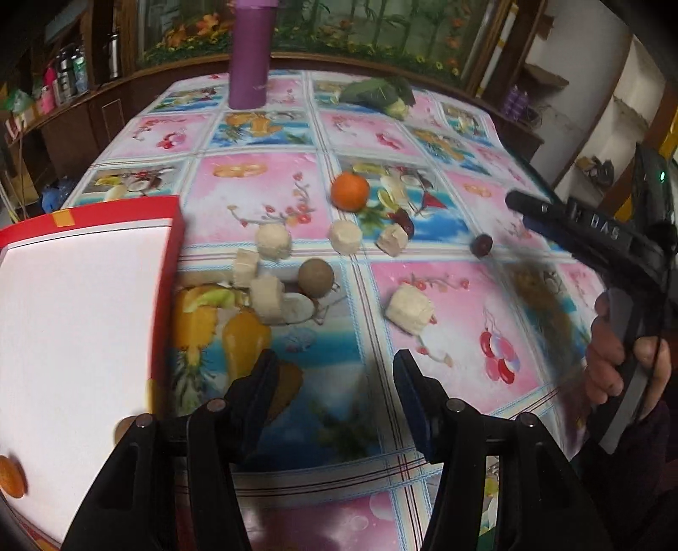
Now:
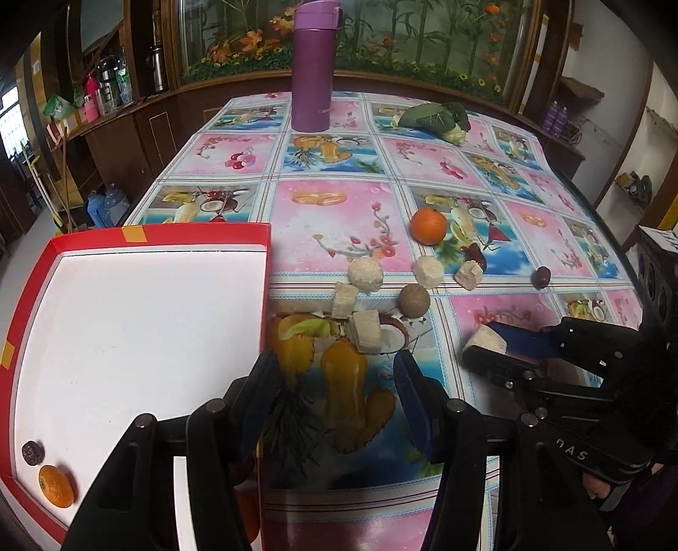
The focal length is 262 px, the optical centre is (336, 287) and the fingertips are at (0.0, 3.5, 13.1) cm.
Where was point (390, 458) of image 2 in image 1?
[298, 440]
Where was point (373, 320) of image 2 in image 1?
[273, 288]
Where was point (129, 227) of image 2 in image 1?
[59, 212]
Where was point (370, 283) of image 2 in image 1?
[274, 249]
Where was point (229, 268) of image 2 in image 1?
[137, 243]
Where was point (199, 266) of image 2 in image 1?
[117, 244]
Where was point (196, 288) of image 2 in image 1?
[112, 265]
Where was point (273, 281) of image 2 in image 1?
[182, 254]
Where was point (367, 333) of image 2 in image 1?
[267, 302]
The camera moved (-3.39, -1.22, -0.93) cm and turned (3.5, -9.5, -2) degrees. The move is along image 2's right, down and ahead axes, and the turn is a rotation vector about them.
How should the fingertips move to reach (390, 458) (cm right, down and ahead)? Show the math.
In image 1: (298, 440)
Lens distortion: too large to triangulate
Depth by eye: about 12.4 cm
Right of the camera: about 3.1 cm
Down from the camera: about 9.8 cm
From the fingertips = (right, down, depth) - fingertips = (3.1, 9.8, 12.4) - (0.0, 3.5, 13.1) = (3.1, 6.3, -0.7) cm
Is that point where the fingertips would close? no
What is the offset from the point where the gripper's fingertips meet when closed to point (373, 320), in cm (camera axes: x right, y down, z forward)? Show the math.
In image 1: (273, 288)
Lens distortion: small
Without the rotation = (273, 288) rotated by (-3.5, 9.5, 2) degrees = (317, 302)
Parallax in x = 317 - 373 = -56 px
Pixels from centre = 317 - 336 = -19 px
Depth = (focal length * move right - pixels from centre * move ahead) / parallax = (262 * (-3.39) - (-19) * (-0.93)) / (-56) = (-888.18 - 17.67) / (-56) = -905.85 / (-56) = 16.2 cm
Right of the camera = (x - centre x) * depth / focal length = (373 - 336) * 16.2 / 262 = 2.3 cm
Down from the camera = (y - centre y) * depth / focal length = (320 - 287) * 16.2 / 262 = 2.0 cm
From the fingertips = (right, down, depth) - fingertips = (2.3, 2.0, 16.2) - (0.0, 3.5, 13.1) = (2.3, -1.5, 3.1) cm
Is that point where the fingertips would close? no
